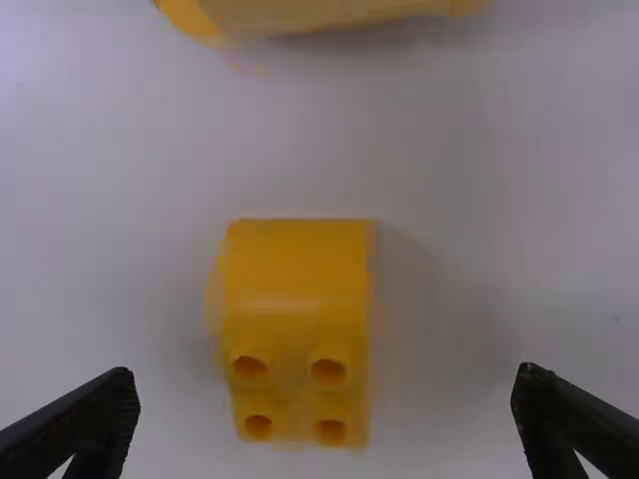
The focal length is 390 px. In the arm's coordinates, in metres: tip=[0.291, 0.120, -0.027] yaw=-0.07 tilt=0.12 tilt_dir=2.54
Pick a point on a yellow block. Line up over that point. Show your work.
Yellow block: pixel (290, 293)
Where the gripper would land: (323, 387)
Offset right in the picture ≈ -0.004 m
Offset up in the picture ≈ 0.032 m
Picture right, in the arm's axes = (cos(yaw), sin(yaw)) = (cos(-0.07), sin(-0.07)) = (0.998, -0.070)
Picture up, in the arm's axes = (-sin(yaw), cos(yaw)) = (0.070, 0.998)
Move = offset right · picture right + offset up · picture up = -0.004 · (0.998, -0.070) + 0.032 · (0.070, 0.998) = (-0.002, 0.032) m
Goal = tip + move = (0.291, 0.120) + (-0.002, 0.032) = (0.289, 0.152) m
Distance to move = √((-0.002)² + 0.032²) = 0.032 m
Lined up before the move (within 0.02 m)? 0.032 ≥ 0.02, so no
